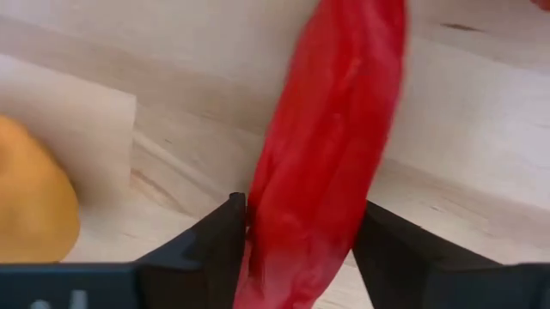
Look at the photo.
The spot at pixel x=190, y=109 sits 0.10 m from the camera.
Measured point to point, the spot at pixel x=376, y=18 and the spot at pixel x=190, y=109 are 0.07 m apart.
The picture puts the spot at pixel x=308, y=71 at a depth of 0.08 m.
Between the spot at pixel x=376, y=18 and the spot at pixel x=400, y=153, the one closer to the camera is the spot at pixel x=376, y=18.
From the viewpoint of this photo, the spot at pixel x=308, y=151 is 0.08 m away.
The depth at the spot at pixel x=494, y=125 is 0.09 m.
